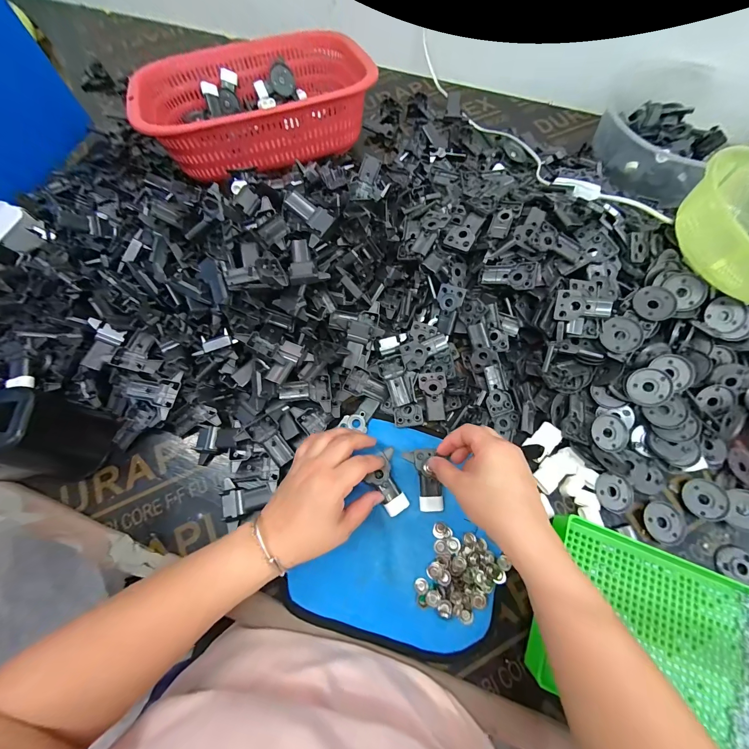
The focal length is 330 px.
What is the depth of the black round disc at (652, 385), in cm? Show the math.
Endpoints: (625, 387), (674, 387)
True span ≈ 5.6 cm
Span in pixels = 674 − 625 = 49 px
Depth = focal length × true span / span in pixels = 330 × 5.6 / 49 = 37.7 cm
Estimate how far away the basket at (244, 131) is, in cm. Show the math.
Endpoints: (126, 119), (377, 71)
True span ≈ 39.9 cm
Span in pixels = √((377 − 126)² + (119 − 71)²) = 256 px
Depth = focal length × true span / span in pixels = 330 × 39.9 / 256 = 51.4 cm
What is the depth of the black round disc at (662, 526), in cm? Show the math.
Endpoints: (664, 501), (664, 546)
True span ≈ 4.9 cm
Span in pixels = 546 − 501 = 45 px
Depth = focal length × true span / span in pixels = 330 × 4.9 / 45 = 35.9 cm
